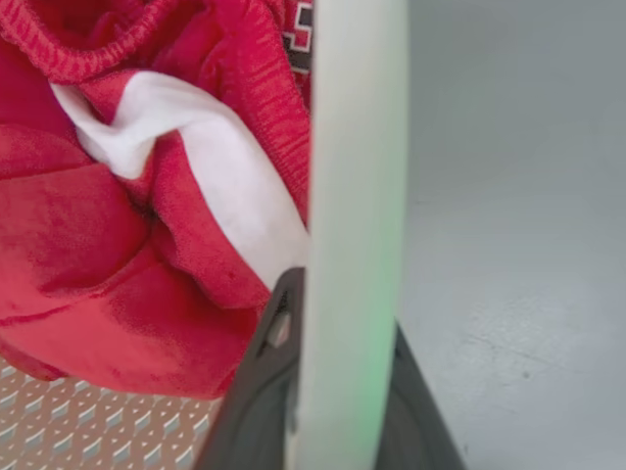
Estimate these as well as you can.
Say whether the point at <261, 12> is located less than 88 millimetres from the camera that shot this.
No
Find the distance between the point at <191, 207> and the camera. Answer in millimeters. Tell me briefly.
The point at <191, 207> sits about 157 millimetres away.
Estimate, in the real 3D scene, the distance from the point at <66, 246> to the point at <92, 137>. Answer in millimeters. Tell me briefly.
Around 34 millimetres.
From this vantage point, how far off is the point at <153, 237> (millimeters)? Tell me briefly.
Maybe 166 millimetres.
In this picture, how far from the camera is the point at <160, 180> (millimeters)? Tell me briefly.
Somewhere near 158 millimetres.
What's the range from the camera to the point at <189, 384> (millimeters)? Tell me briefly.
158 millimetres or so.
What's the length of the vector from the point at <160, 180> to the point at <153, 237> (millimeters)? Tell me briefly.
Just about 20 millimetres.
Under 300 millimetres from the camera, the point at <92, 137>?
Yes
